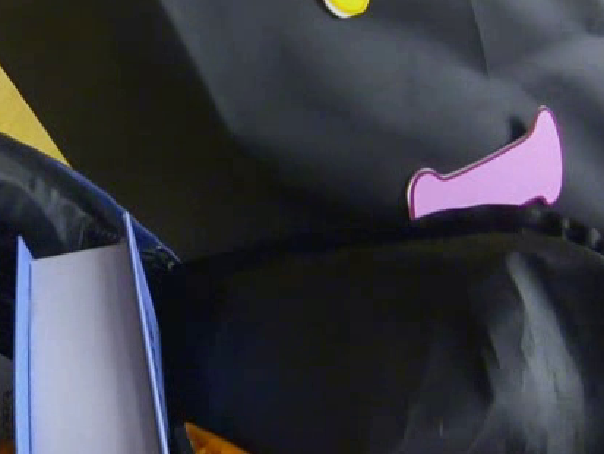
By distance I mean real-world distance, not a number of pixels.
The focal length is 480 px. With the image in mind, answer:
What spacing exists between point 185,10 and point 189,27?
1.9 centimetres

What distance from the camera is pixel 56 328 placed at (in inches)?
4.29

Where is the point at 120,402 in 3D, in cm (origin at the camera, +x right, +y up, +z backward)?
(-4.1, -4.9, -10.0)

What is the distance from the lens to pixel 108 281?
0.123 meters

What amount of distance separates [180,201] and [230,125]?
115mm

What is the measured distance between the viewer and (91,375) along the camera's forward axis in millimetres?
102

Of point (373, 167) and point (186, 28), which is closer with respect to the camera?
point (186, 28)

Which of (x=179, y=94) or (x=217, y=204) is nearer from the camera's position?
(x=179, y=94)

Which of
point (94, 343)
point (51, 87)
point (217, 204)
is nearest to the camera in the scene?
point (94, 343)

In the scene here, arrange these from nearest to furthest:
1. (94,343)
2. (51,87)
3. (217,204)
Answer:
(94,343) → (51,87) → (217,204)

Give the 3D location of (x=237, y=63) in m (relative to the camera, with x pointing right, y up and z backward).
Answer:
(-0.053, 0.184, -0.438)

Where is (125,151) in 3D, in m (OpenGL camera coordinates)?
(-0.183, 0.093, -0.458)

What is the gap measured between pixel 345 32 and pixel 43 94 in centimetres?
32.6

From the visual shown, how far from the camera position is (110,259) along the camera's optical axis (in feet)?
0.421

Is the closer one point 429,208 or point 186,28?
point 186,28

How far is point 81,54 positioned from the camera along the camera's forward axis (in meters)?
0.384

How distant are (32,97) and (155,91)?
129mm

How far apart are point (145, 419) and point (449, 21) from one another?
1.804 feet

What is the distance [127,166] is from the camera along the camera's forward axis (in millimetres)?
469

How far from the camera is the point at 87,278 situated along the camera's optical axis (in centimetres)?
12.2

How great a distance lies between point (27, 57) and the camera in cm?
36.8

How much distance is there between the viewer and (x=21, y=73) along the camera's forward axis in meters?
0.376

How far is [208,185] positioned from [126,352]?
0.409m
